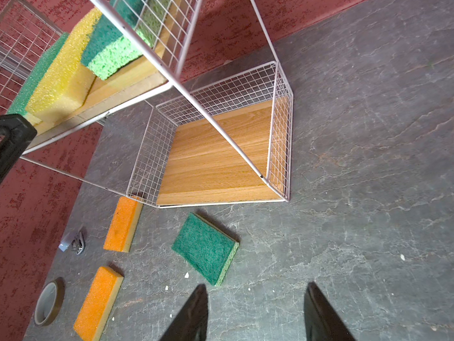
Q1. Which is closer to the gripper's jaws: the green sponge located at (204, 245), or the bottom board located at (208, 174)?
A1. the green sponge

